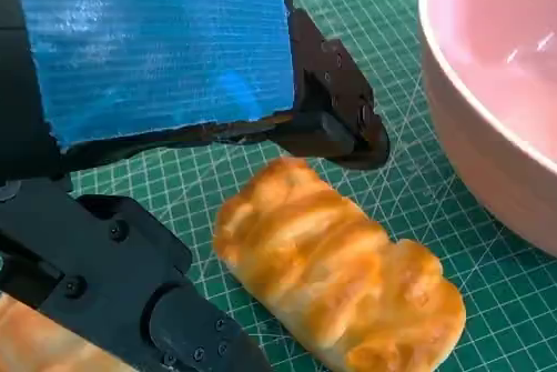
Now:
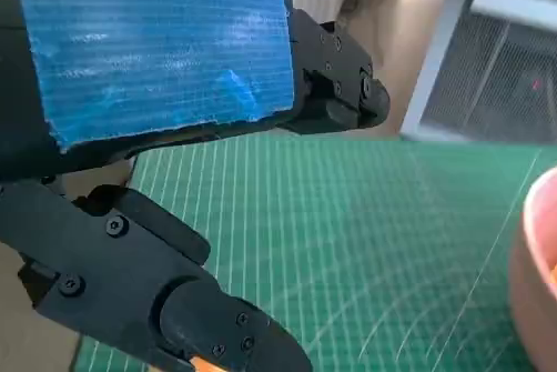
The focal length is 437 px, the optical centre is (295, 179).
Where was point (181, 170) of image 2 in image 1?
hidden
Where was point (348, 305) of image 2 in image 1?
hidden
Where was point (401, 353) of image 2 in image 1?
hidden
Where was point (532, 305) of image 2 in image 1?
[448, 126]
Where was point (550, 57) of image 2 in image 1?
out of view
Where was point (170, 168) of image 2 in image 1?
hidden
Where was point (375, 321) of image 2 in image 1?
hidden
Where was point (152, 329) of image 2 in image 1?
on the gripper
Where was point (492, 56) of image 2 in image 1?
out of view
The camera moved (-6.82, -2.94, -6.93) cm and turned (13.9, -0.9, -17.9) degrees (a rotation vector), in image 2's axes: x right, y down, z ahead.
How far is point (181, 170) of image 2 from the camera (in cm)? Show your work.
In image 1: hidden, so can't triangulate
Depth by eye ≈ 38.2 cm
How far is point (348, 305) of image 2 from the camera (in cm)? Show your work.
In image 1: hidden, so can't triangulate
Depth by eye ≈ 30.1 cm
